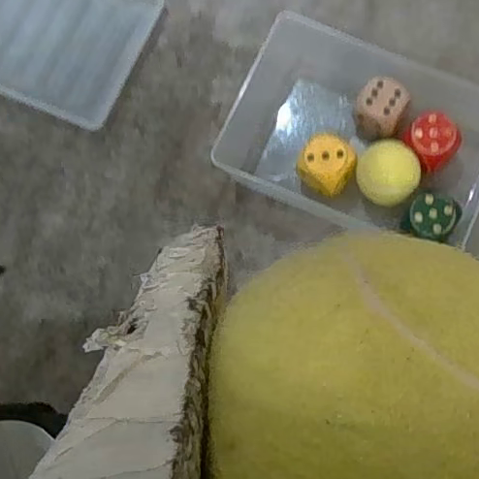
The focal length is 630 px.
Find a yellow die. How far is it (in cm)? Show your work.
Position in the image: (328, 157)
Opposite edges: (311, 188), (341, 138)
Size in the image = sqrt((341 - 311)^2 + (188 - 138)^2) = 58 px
Real size: about 5.8 cm
Depth = focal length * real size / size in the image = 630 * 5.8 / 58 = 63.0 cm
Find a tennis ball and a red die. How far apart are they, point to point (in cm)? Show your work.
Tennis ball: pixel (388, 170), depth: about 61.8 cm
Red die: pixel (431, 136), depth: about 62.6 cm
Difference in the image plane: about 5.7 cm
Depth difference = 62.6 - 61.8 = 0.8 cm
Straight-line distance = sqrt(difference in the image plane^2 + depth difference^2) = sqrt(5.7^2 + 0.8^2) = 5.8 cm
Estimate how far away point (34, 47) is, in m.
0.723
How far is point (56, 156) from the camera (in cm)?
70.2
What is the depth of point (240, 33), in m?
0.711
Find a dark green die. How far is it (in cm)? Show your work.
Position in the image: (431, 218)
Opposite edges: (409, 206), (454, 226)
Size in the image = sqrt((454 - 409)^2 + (226 - 206)^2) = 49 px
Real size: about 4.8 cm
Depth = focal length * real size / size in the image = 630 * 4.8 / 49 = 61.7 cm
